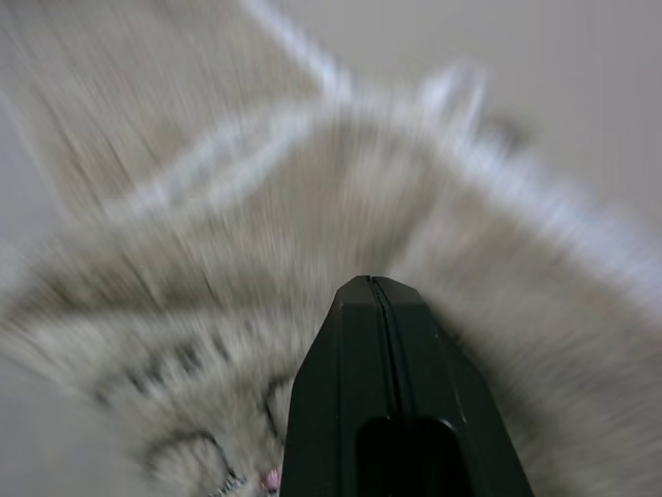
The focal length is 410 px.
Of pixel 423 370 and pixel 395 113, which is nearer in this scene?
pixel 423 370

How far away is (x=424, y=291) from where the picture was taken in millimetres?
90

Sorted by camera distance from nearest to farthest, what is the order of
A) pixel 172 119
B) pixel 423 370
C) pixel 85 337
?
pixel 423 370, pixel 85 337, pixel 172 119

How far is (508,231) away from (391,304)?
0.106ft

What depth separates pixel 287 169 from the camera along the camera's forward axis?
0.106m

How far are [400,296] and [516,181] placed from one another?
4.0 centimetres

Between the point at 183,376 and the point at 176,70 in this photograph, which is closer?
the point at 183,376

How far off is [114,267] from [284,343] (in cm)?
4.5

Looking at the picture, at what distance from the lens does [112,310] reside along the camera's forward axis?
0.091 metres

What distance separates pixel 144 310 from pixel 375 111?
7.6 cm

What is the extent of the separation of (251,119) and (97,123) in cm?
4.9

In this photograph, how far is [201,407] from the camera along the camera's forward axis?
0.082m

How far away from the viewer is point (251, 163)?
0.356 ft

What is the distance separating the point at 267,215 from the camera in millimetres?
102

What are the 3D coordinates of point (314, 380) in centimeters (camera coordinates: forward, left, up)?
(6.5, 0.2, -2.1)

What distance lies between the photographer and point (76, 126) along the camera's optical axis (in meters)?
0.124

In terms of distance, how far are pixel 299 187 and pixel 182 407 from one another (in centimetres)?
5.7

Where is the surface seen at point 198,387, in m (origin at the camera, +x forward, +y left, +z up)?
(0.083, 0.026, -0.029)

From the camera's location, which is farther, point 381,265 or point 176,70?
point 176,70

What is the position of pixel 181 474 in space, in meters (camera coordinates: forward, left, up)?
(0.078, 0.028, -0.044)

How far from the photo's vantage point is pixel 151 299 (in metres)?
0.093

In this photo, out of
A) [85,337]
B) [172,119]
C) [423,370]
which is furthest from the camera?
[172,119]

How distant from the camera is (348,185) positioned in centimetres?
10.3
